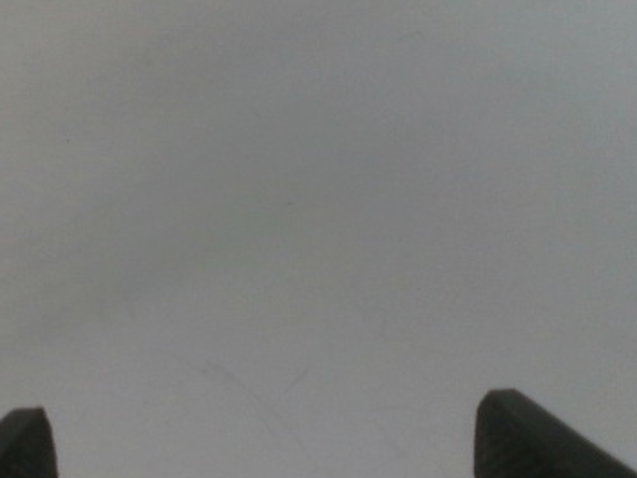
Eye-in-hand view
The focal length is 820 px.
Compute the norm of the vector from the spot at pixel [239, 160] to the spot at pixel [158, 176]. [mm] 46
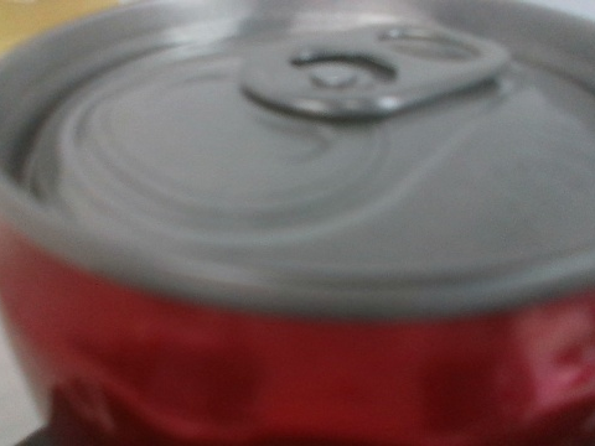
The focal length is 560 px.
Compute the norm of the vector from the spot at pixel [446, 382] to the spot at pixel [456, 383]. [mm] 5
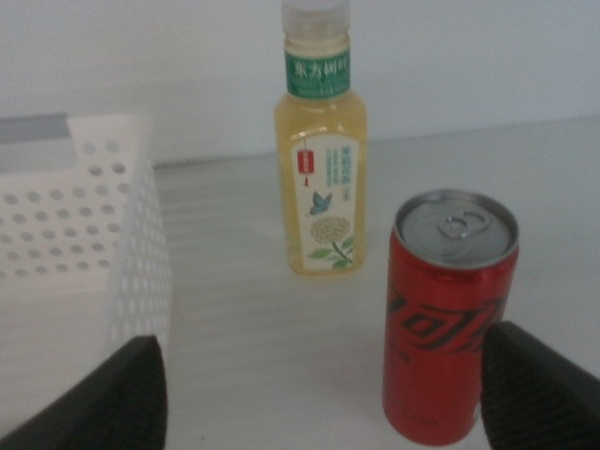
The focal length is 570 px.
Compute the norm of the vector from the spot at pixel [248, 84] to the spot at pixel [189, 374]. [mm] 272
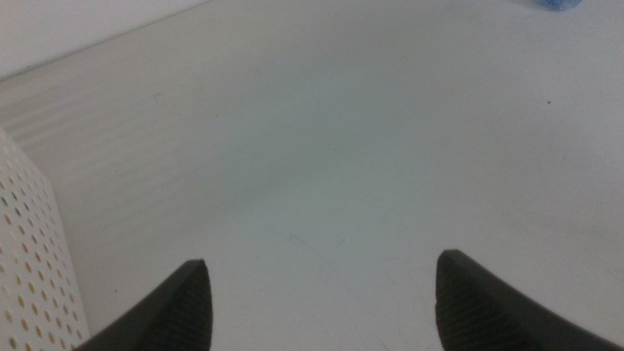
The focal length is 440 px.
Compute the norm of the vector from the spot at pixel [381, 142] to the spot at pixel [271, 38]. [mm] 206
